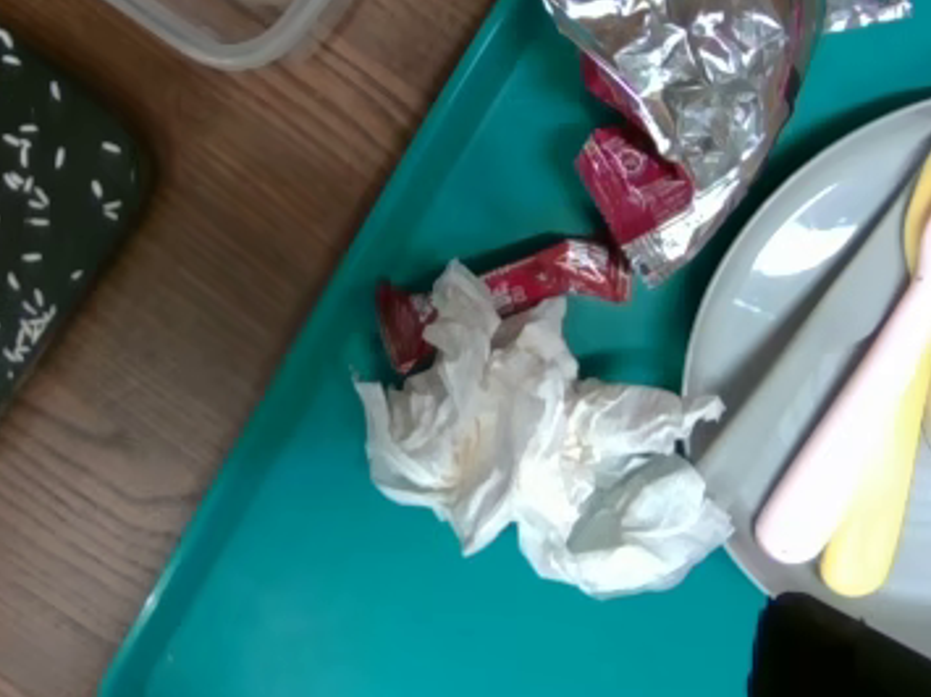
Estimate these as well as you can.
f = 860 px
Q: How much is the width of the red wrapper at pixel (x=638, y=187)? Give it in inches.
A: 0.9 in
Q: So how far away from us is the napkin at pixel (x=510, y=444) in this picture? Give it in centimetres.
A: 25.0 cm
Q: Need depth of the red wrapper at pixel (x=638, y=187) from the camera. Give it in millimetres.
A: 247 mm
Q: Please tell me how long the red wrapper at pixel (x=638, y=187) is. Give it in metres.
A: 0.031 m
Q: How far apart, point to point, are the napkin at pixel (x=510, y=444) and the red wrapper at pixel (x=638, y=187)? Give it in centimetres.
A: 8.3 cm
